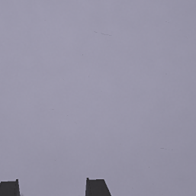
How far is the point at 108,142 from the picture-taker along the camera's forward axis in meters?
0.151

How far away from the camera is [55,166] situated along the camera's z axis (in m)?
0.141

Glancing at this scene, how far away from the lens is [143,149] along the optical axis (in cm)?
15.9

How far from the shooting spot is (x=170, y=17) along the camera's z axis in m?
0.155

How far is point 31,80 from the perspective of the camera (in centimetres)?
13.2
